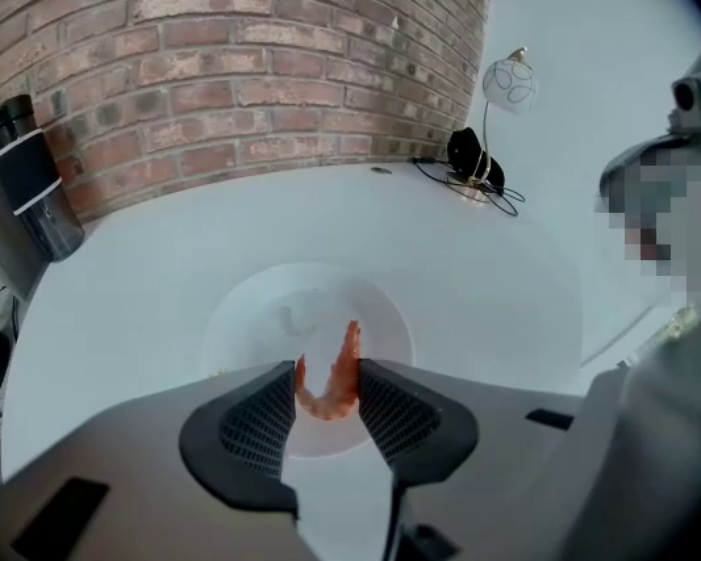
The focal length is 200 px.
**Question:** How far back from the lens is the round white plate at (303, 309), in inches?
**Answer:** Looks like 6.3 in.

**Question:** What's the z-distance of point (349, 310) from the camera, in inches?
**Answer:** That's 6.6 in.

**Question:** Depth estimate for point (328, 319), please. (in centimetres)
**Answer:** Close to 15.9 cm.

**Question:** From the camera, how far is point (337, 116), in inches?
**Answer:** It's roughly 14.8 in from the lens.

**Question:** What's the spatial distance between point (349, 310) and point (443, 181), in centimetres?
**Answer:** 52.2 cm or so.

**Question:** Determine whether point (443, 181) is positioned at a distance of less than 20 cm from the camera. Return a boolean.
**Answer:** False

